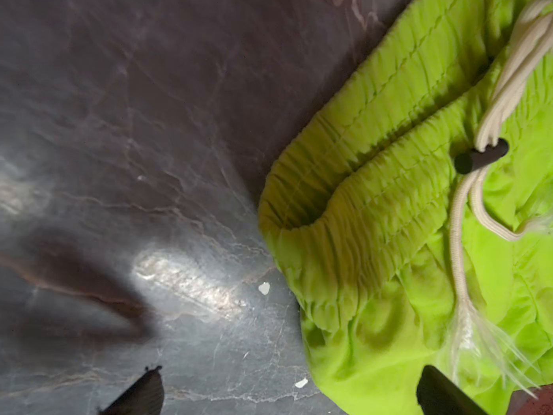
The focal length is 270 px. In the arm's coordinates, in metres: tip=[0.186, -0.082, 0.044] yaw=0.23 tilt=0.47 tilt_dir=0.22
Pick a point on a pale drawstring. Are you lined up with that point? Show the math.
Pale drawstring: pixel (537, 32)
Where the gripper would land: (250, 311)
Error right in the picture ≈ 0.112 m
Error up in the picture ≈ 0.105 m
Picture right, in the arm's axes = (cos(yaw), sin(yaw)) = (cos(0.23), sin(0.23)) = (0.974, 0.228)
Picture up, in the arm's axes = (-sin(yaw), cos(yaw)) = (-0.228, 0.974)
Move = error right × picture right + error up × picture up = 0.112 × (0.974, 0.228) + 0.105 × (-0.228, 0.974) = (0.085, 0.128) m
New position = tip + move = (0.186, -0.082) + (0.085, 0.128) = (0.271, 0.046) m
Length of the move = √(0.085² + 0.128²) = 0.154 m
Lined up (within 0.02 m)? 0.154 ≥ 0.02, so no
